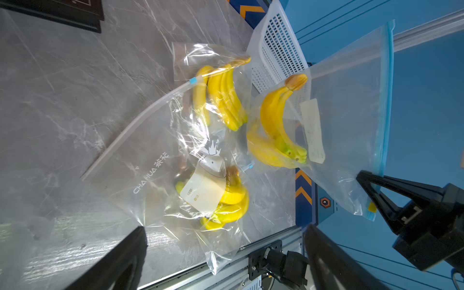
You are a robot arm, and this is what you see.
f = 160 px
Are the gripper's fingertips right or left of the banana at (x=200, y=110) from this viewpoint?
Options: right | left
Answer: right
Out of reach or not: with a 16 cm straight-line reach from the fingertips, is the white label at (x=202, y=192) out of reach?
Options: No | Yes
Answer: Yes
Does the white label need to move down or up in the image so that it reaches the banana?
Options: down | up
Answer: up
